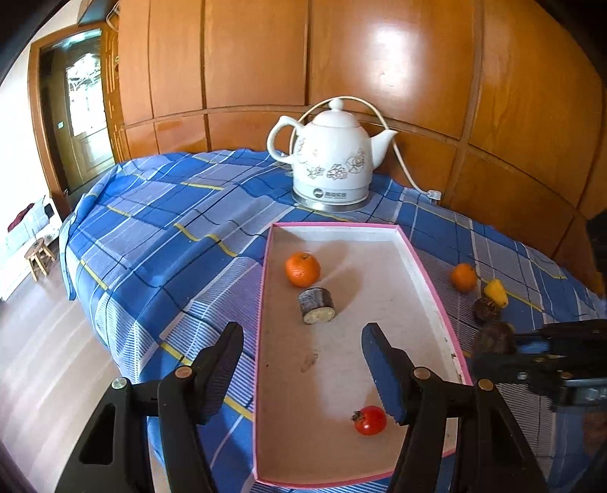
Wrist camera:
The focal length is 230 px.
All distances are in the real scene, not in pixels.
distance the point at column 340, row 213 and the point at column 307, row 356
26.4 centimeters.
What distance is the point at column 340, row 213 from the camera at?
39.1 centimeters.
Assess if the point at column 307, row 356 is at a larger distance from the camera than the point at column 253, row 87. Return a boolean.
False
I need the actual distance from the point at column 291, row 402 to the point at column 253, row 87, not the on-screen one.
68.8 centimeters.
